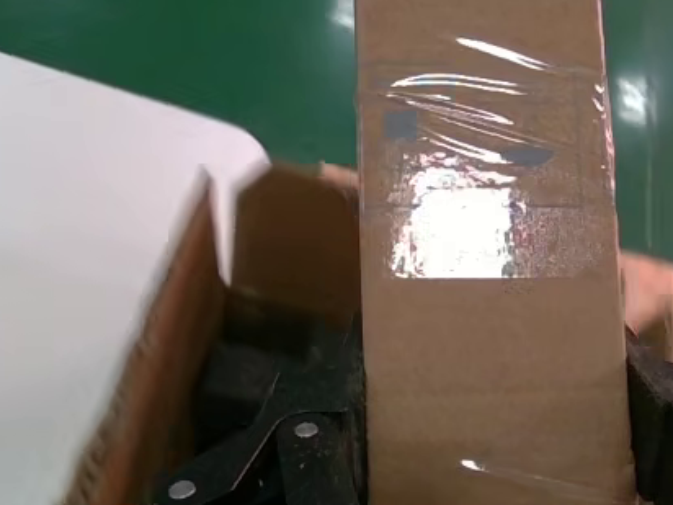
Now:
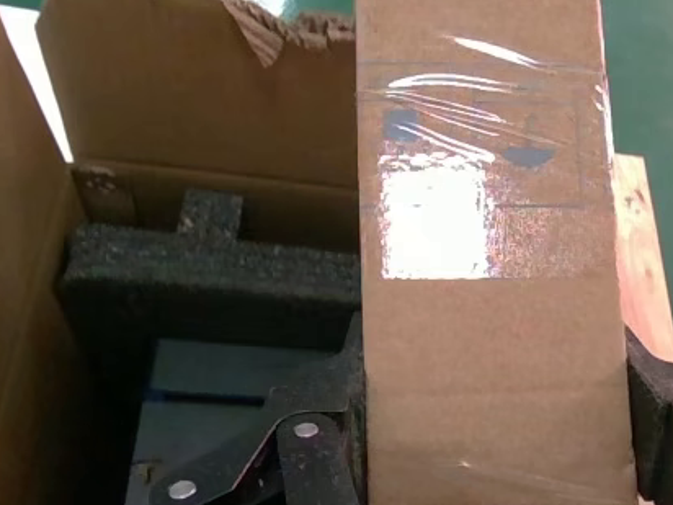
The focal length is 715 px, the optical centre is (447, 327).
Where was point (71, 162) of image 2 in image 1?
[227, 286]
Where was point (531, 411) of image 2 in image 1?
moved
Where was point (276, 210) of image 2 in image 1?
hidden
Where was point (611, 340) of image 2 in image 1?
on the gripper
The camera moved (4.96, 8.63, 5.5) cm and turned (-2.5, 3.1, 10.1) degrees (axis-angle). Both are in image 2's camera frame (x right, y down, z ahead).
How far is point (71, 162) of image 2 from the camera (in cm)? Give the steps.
In image 1: (227, 286)
Lens distortion: small
Corrected for the turn = (227, 286) rotated by (2.5, -3.1, -10.1) degrees = (177, 297)
Parallax in y = 297 − 162 = 135 px
Pixels from centre = 297 − 327 = -30 px
Depth = (focal length × move down − pixels from centre × move ahead) / parallax = (715 × 8.63 − (-30) × 5.5) / 135 = (6170.45 − (-165)) / 135 = 6335.45 / 135 = 46.9 cm
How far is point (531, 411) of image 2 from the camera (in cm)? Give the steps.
In image 1: it moved, so can't triangulate
Depth by eye ≈ 14.1 cm
